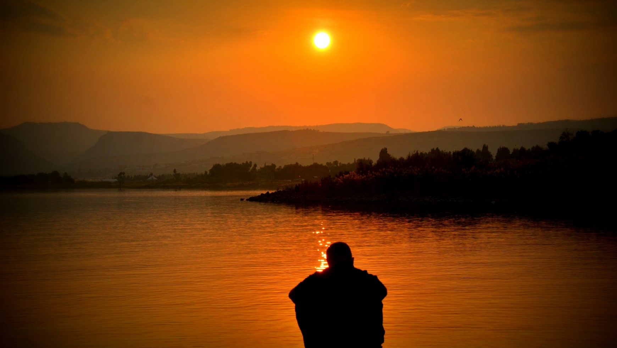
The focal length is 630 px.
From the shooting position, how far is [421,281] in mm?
16000

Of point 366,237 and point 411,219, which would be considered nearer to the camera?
point 366,237

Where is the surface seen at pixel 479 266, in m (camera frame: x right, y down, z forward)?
(4.95, 2.68, 18.23)

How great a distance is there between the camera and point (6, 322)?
40.5ft

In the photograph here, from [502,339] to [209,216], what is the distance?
119ft

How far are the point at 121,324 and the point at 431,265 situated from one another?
9.81 m

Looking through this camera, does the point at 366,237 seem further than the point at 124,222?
No

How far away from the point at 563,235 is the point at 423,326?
16759 millimetres

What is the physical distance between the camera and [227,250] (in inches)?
944

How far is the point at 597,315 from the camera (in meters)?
12.2

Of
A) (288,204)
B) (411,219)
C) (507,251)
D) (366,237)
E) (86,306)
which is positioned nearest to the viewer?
(86,306)

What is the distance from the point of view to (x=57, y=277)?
18.0 m

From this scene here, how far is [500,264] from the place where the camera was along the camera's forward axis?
1861 cm

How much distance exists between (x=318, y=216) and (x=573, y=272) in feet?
84.3

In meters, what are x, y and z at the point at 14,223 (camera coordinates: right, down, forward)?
(-19.46, 3.25, 41.56)

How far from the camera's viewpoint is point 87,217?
46625 millimetres

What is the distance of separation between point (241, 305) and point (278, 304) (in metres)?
0.82

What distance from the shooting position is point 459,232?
28.3m

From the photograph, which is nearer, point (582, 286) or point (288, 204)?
point (582, 286)

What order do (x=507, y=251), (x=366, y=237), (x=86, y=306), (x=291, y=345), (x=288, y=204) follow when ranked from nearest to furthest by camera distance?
(x=291, y=345) < (x=86, y=306) < (x=507, y=251) < (x=366, y=237) < (x=288, y=204)

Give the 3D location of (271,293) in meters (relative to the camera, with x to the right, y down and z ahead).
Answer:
(-0.88, 2.84, 14.96)

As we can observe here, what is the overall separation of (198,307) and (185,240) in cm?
1482

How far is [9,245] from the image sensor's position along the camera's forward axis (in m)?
27.1
